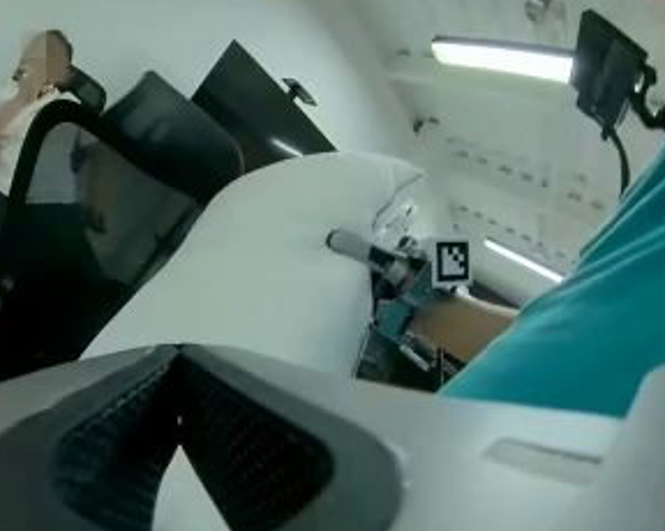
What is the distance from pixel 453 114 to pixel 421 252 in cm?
324.2

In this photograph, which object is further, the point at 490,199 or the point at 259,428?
the point at 490,199

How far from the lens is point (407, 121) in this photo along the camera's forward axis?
11.111ft

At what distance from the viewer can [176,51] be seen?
4.991 ft

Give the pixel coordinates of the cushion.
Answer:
(262, 222)

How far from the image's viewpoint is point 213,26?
63.01 inches

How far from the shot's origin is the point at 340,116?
267.6cm

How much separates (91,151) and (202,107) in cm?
108.4

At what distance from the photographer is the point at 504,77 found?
236.4 cm

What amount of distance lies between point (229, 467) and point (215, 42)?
2134mm

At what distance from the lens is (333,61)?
237.5cm

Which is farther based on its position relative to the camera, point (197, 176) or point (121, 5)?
point (121, 5)

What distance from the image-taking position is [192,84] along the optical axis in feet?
5.528

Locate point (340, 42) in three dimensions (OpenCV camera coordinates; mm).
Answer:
(166, -1616, 2347)

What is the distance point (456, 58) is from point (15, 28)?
7.964 feet

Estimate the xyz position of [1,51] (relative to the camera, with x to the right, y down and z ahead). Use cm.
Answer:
(-141.8, -93.8, 87.0)

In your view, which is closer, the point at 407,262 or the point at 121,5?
the point at 407,262

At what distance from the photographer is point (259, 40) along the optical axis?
1.860 metres
